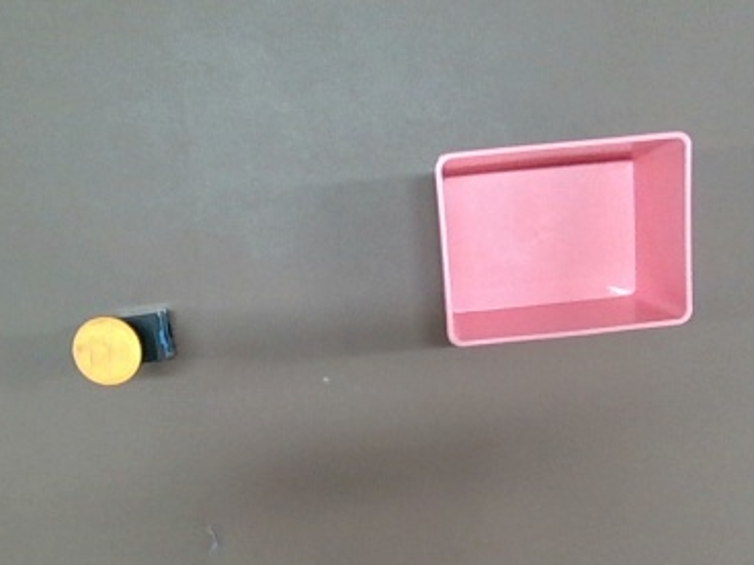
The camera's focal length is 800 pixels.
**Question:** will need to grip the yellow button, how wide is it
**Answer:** ~3.8 centimetres

